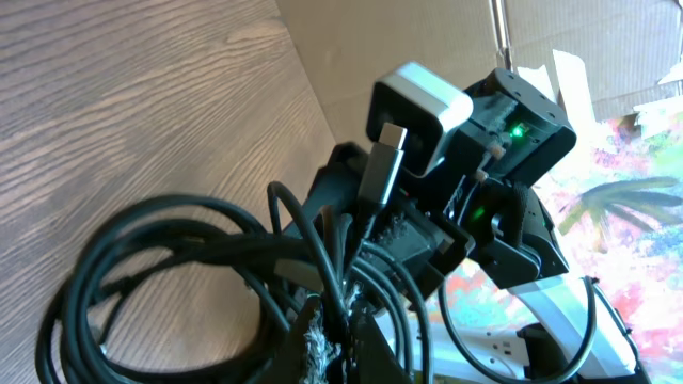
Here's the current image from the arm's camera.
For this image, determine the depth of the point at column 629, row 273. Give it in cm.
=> 100.2
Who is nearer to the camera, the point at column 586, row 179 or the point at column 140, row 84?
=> point at column 140, row 84
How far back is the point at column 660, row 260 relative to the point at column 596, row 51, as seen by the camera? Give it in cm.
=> 26.6
